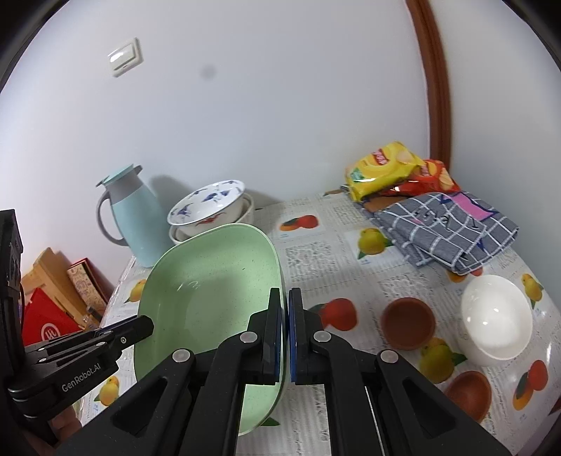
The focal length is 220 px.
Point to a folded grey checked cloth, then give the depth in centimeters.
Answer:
(452, 235), 28.8 centimeters

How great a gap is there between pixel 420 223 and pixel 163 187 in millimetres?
593

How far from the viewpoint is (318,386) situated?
0.20 m

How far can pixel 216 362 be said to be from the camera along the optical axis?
0.205 feet

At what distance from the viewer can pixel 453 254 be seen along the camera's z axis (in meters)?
0.23

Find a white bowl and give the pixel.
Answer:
[494, 319]

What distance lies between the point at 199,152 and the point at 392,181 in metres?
0.45

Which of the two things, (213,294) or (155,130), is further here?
(155,130)

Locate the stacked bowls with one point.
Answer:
[210,207]

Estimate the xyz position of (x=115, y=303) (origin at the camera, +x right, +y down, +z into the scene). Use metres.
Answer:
(-0.390, 0.147, 0.370)

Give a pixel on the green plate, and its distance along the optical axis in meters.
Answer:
(210,291), 0.166 meters

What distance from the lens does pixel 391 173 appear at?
0.41 metres

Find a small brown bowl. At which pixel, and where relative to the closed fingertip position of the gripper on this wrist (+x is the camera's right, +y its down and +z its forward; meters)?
(409,323), offset (0.153, 0.067, 0.093)

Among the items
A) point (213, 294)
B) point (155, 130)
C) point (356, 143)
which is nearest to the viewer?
point (213, 294)

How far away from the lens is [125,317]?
332mm

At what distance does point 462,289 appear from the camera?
0.24 meters

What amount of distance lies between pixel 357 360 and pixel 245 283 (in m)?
0.11

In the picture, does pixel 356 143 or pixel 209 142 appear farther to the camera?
pixel 356 143

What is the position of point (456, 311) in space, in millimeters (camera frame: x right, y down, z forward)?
(241, 101, 220)

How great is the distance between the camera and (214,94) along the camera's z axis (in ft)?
1.30

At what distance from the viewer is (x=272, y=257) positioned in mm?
145

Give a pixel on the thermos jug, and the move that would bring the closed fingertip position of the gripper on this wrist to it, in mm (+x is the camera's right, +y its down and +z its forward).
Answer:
[140,221], offset (-318, -76, 270)

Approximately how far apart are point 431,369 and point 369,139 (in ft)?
1.78
